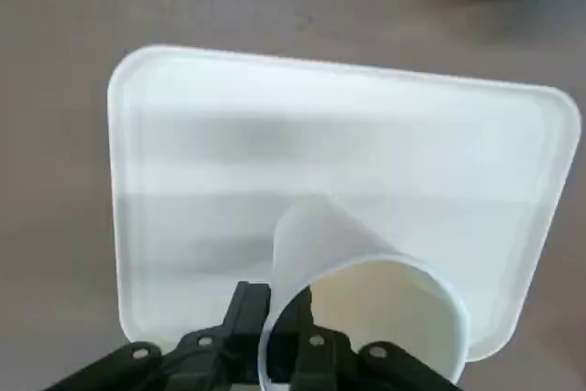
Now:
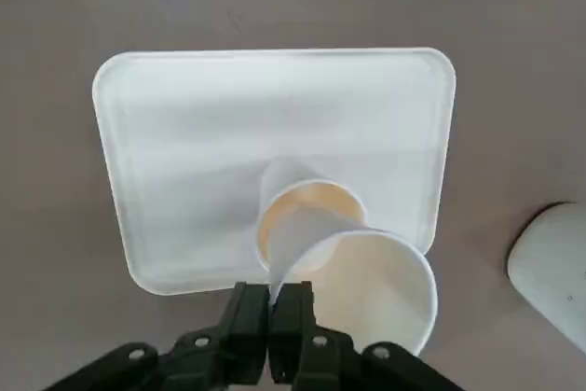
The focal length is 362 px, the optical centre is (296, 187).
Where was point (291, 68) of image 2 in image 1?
[364, 92]
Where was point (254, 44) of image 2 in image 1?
[323, 55]
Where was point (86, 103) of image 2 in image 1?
[99, 103]
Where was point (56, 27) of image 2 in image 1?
[77, 4]
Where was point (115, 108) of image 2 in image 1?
[134, 114]
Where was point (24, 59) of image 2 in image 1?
[32, 39]
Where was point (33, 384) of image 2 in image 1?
out of view
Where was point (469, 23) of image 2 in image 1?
out of view
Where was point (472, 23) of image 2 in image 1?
out of view
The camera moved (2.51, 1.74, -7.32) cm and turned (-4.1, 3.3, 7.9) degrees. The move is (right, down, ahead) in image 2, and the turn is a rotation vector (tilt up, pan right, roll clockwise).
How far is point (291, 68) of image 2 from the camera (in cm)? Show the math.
Same point in image 1: (364, 92)
Lens distortion: small
Without the rotation = (364, 92) rotated by (4.1, -3.3, -7.9) degrees = (328, 57)
Shift in x = 328 - 291 = 37 px
Pixels from centre = 328 - 296 = 32 px
Depth = (focal length * move right - pixels from centre * move ahead) / shift = (362 * 2.51 - 32 * (-7.32)) / 37 = (908.62 - (-234.24)) / 37 = 1142.86 / 37 = 30.9 cm
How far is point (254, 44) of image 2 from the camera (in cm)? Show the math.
Same point in image 1: (323, 55)
Lens distortion: small
Without the rotation = (323, 55) rotated by (4.1, -3.3, -7.9) degrees = (282, 24)
Shift in x = 282 - 254 = 28 px
Pixels from centre = 282 - 296 = -14 px
Depth = (focal length * move right - pixels from centre * move ahead) / shift = (362 * 2.51 - (-14) * (-7.32)) / 28 = (908.62 - 102.48) / 28 = 806.14 / 28 = 28.8 cm
